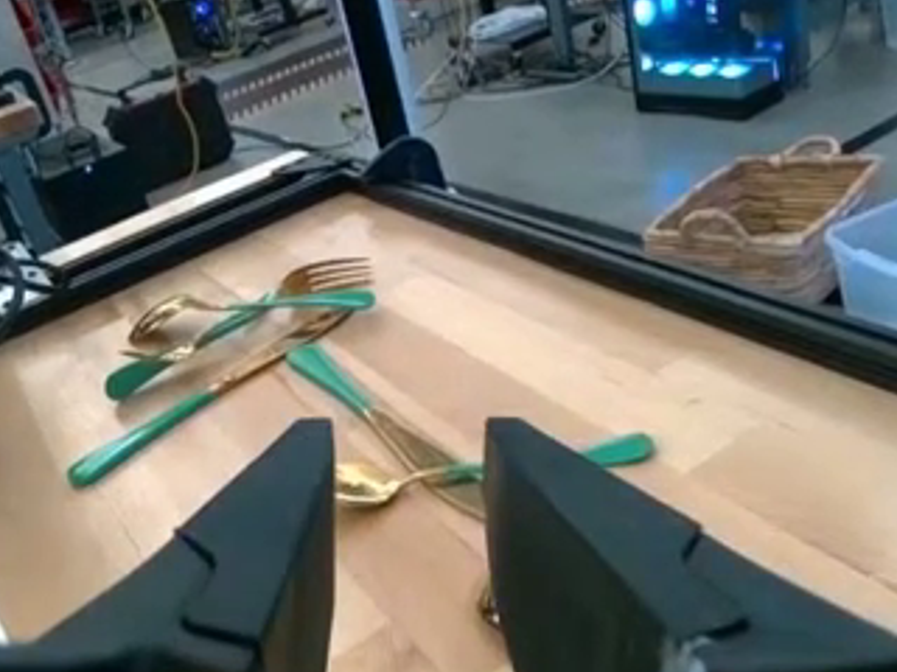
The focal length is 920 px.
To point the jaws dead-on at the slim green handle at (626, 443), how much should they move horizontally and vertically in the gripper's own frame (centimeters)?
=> right by 12.7 cm, down by 14.9 cm
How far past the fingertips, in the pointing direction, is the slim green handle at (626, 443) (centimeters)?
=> 28.2 cm
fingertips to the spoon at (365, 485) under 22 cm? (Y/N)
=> N
